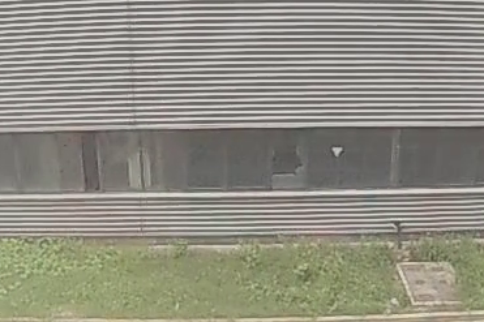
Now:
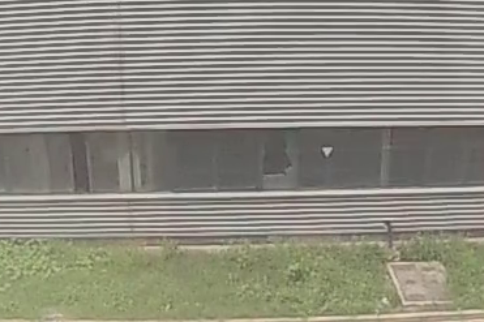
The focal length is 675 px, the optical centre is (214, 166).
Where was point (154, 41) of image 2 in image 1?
[174, 37]
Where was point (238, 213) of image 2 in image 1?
[255, 205]
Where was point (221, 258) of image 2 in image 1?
[238, 249]
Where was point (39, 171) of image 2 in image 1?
[50, 170]
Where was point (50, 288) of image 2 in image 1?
[71, 279]
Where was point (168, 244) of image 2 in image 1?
[187, 235]
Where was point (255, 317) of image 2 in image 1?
[271, 307]
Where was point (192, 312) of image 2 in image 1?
[210, 302]
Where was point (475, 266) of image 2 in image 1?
out of view
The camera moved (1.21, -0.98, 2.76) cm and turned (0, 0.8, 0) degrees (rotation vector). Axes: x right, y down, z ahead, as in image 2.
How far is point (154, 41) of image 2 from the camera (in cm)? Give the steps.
Same point in image 1: (174, 37)
Lens distortion: small
Without the rotation = (174, 37) rotated by (0, -0.8, 0) degrees = (165, 37)
Parallax in x = 165 − 154 = 11 px
Pixels from centre = 165 − 214 = -49 px
Depth = (focal length × move right − pixels from centre × move ahead) ÷ parallax = (675 × 1.21 − (-49) × 2.76) ÷ 11 = (816.75 − (-135.24)) ÷ 11 = 951.99 ÷ 11 = 86.5 cm
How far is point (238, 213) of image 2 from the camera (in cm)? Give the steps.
Same point in image 1: (255, 205)
Lens distortion: small
Without the rotation = (255, 205) rotated by (0, -0.8, 0) degrees = (246, 205)
Parallax in x = 246 − 238 = 8 px, too small to triangulate
Depth ≈ 96.1 cm
